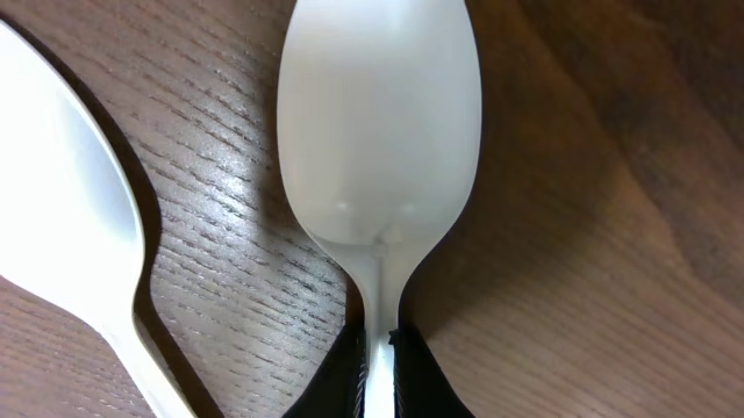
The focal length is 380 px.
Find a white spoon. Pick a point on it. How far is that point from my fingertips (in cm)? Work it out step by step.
Where the fingertips would meet: at (371, 343), depth ≈ 9.5 cm
White spoon: at (378, 121), depth ≈ 6.8 cm
Ahead = object depth − fingertip depth = 6.8 − 9.5 = -2.7 cm
Right of the fingertips ≈ 0.2 cm
Down from the fingertips ≈ -5.0 cm
Straight-line distance = √(ahead² + right² + down²) = √((-2.7)² + 0.2² + (-5.0)²) = 5.7 cm
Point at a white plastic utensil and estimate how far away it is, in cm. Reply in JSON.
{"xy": [71, 224], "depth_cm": 7.6}
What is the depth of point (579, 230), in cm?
8.3
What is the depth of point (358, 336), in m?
0.09
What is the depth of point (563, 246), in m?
0.09
